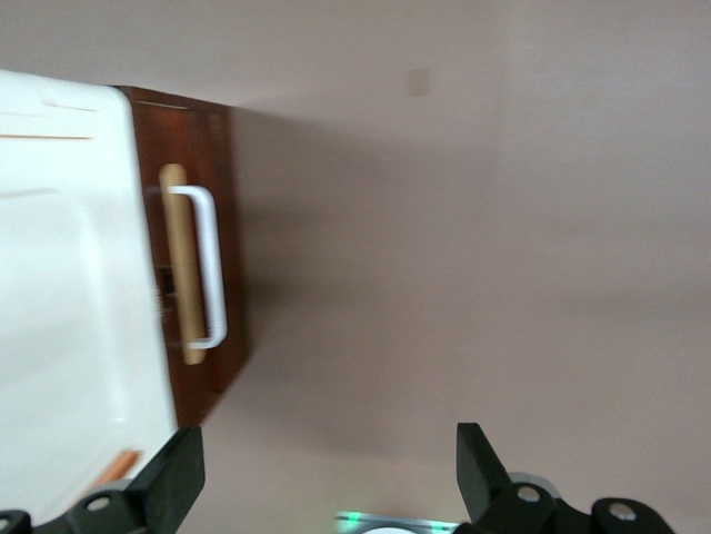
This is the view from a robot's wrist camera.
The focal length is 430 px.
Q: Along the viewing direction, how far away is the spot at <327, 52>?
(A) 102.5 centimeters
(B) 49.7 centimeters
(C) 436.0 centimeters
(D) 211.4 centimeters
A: (B) 49.7 centimeters
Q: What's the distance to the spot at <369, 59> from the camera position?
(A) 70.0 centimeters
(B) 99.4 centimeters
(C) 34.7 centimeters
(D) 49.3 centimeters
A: (D) 49.3 centimeters
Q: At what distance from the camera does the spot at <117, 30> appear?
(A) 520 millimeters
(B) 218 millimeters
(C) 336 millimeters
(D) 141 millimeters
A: (A) 520 millimeters
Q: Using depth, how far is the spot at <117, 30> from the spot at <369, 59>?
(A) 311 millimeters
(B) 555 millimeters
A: (A) 311 millimeters
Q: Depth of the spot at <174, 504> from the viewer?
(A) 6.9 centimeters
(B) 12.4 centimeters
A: (B) 12.4 centimeters
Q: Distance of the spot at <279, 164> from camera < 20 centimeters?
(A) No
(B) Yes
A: (A) No
